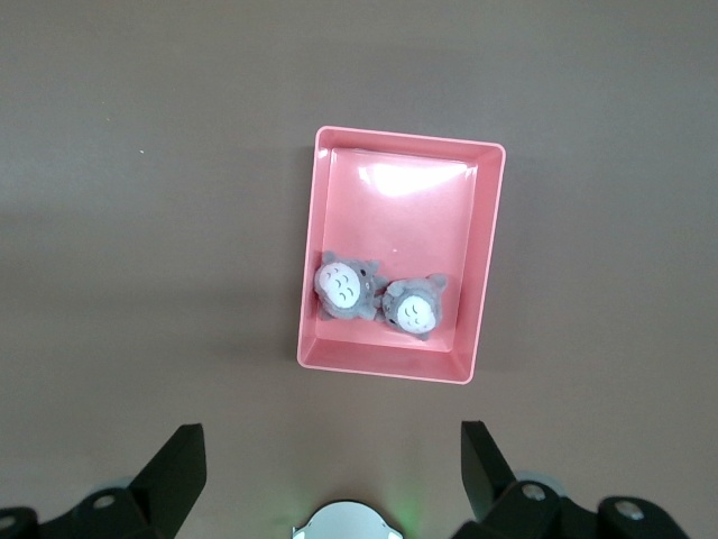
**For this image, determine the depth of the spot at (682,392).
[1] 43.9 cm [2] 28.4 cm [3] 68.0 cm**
[3]

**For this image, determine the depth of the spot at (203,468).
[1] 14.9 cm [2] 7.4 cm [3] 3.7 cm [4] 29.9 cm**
[1]

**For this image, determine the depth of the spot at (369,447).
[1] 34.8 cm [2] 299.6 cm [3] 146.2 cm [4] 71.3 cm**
[4]

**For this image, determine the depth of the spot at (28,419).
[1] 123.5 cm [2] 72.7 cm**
[2]

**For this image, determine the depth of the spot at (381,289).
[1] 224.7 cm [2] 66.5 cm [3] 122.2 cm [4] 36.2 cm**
[2]

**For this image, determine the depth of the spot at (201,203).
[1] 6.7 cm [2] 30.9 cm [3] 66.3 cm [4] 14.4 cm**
[3]

